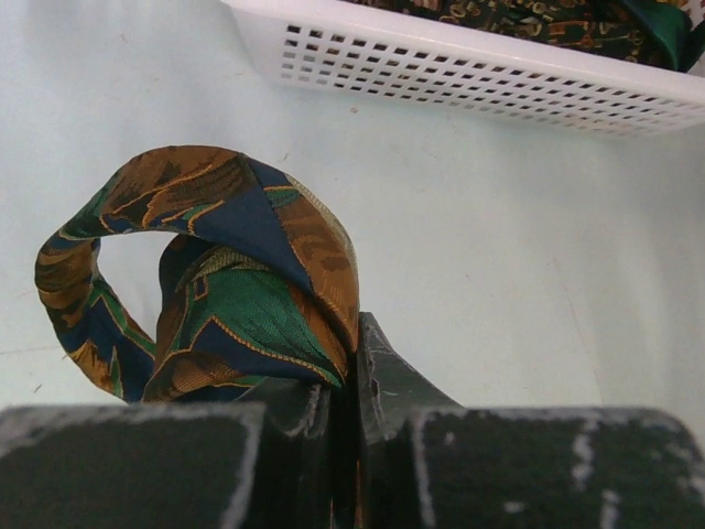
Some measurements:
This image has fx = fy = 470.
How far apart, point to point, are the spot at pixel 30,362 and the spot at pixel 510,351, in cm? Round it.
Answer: approx. 26 cm
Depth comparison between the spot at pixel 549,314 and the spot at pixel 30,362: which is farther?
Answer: the spot at pixel 549,314
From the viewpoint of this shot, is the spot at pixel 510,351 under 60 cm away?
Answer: yes
